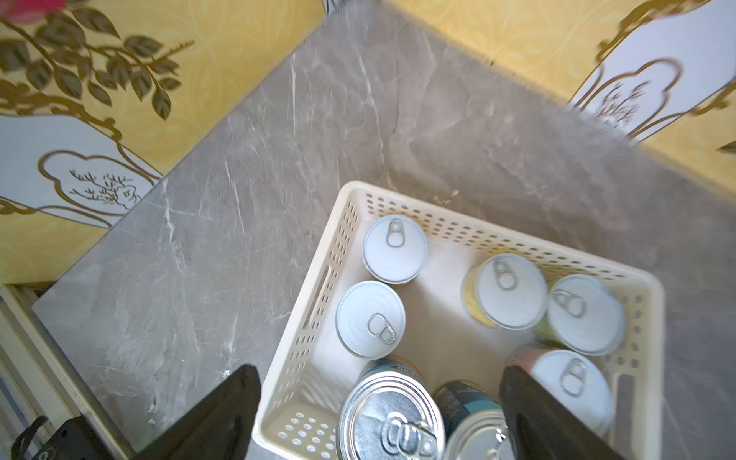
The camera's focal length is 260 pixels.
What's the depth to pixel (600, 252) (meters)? 0.342 meters.
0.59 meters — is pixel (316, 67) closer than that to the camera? Yes.
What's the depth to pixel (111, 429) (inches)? 12.2 inches.
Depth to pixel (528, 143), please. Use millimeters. 391 millimeters.
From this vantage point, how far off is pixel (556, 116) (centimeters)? 40.3 centimeters.
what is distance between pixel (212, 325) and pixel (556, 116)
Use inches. 22.6 inches.
